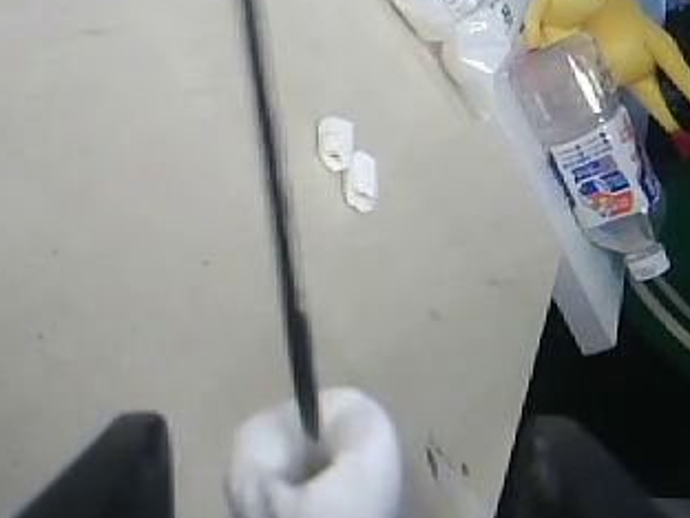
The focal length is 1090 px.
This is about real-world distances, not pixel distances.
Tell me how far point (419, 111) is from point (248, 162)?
21.3cm

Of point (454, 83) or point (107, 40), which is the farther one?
point (454, 83)

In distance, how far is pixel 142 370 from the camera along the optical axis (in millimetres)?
354

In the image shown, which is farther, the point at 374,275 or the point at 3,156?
the point at 374,275

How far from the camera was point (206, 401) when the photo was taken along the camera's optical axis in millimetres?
375

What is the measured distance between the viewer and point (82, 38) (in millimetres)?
395

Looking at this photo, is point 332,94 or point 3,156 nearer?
point 3,156

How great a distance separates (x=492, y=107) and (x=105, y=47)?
38.8 cm

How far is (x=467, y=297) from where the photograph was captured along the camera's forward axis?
23.67 inches

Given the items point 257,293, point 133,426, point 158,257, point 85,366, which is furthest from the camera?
point 257,293

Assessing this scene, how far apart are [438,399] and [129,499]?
1.428 ft

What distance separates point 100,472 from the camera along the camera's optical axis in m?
0.101

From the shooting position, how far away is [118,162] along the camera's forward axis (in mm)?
384

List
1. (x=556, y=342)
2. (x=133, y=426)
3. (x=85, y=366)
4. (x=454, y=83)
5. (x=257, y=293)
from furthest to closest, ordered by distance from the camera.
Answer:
(x=556, y=342) → (x=454, y=83) → (x=257, y=293) → (x=85, y=366) → (x=133, y=426)

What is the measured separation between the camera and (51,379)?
31.9 cm

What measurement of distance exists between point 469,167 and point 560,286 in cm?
16.3

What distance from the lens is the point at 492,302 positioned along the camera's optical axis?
0.631m

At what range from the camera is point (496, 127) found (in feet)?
2.478

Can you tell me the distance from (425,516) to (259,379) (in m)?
0.114

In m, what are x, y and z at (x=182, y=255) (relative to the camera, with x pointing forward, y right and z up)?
(0.394, -0.059, 0.001)

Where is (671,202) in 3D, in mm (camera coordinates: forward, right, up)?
(961, 287, 50)

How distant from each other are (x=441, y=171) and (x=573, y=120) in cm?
19.9

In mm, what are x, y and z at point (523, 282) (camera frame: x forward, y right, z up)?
(686, 112, -14)
